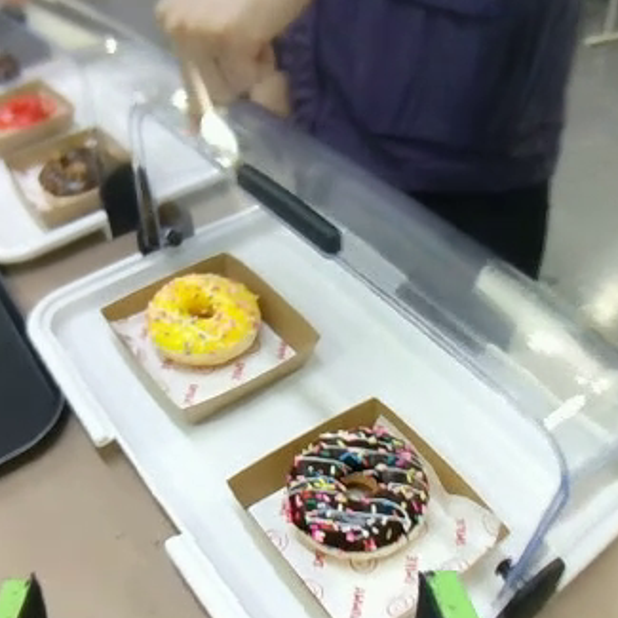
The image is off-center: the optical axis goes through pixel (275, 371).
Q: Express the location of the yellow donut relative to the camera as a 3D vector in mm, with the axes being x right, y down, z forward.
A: (-59, -45, 576)
